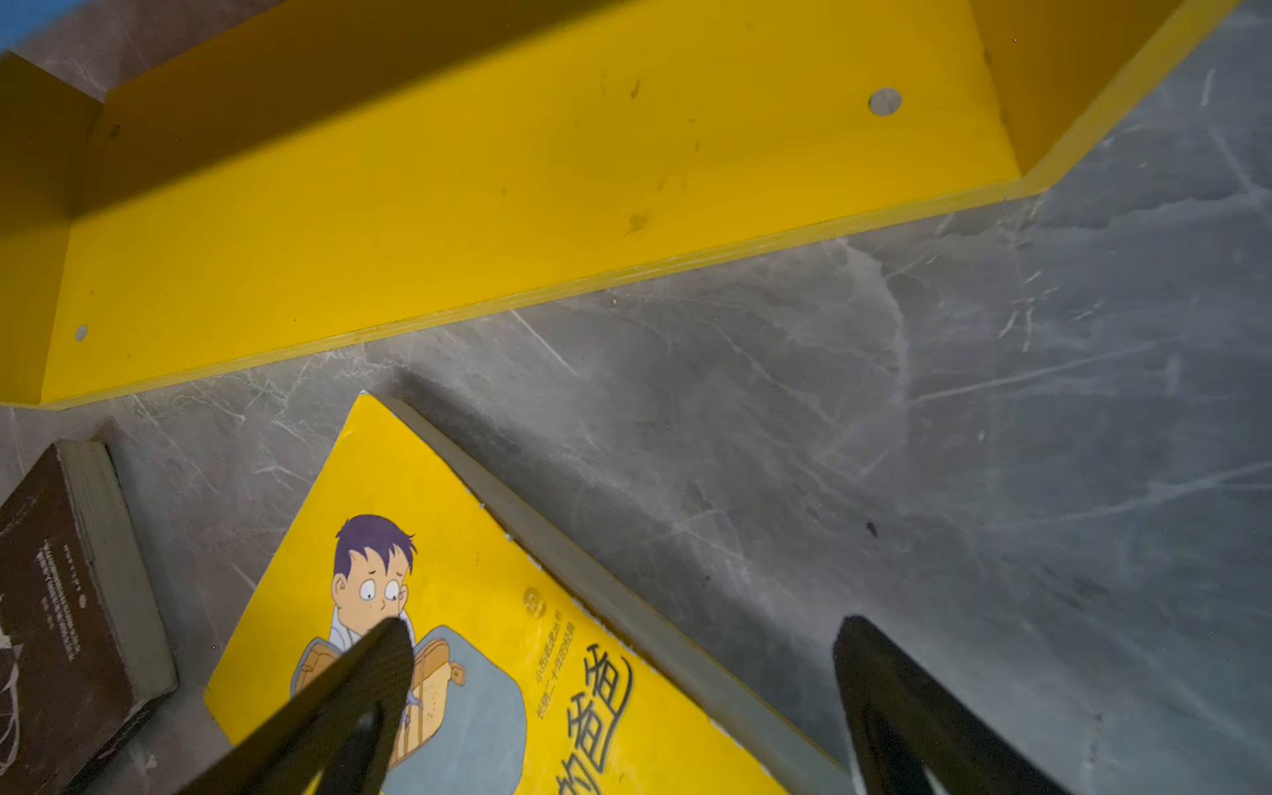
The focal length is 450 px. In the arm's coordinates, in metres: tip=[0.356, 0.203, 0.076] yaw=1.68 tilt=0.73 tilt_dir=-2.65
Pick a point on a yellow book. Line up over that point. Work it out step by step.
Yellow book: at (540, 707)
Going straight down, the gripper lands at: (674, 580)
Error right in the picture ≈ -0.041 m
Error up in the picture ≈ -0.036 m
Picture right, in the arm's axes = (cos(yaw), sin(yaw)) = (cos(1.68), sin(1.68)) = (-0.109, 0.994)
Picture up, in the arm's axes = (-sin(yaw), cos(yaw)) = (-0.994, -0.109)
Move = error right · picture right + error up · picture up = -0.041 · (-0.109, 0.994) + (-0.036) · (-0.994, -0.109) = (0.040, -0.037) m
New position = tip + move = (0.356, 0.203) + (0.040, -0.037) = (0.396, 0.166) m
Distance to move = √(0.040² + (-0.037)²) = 0.054 m
Lined up before moving (within 0.02 m)? 0.054 ≥ 0.02, so no
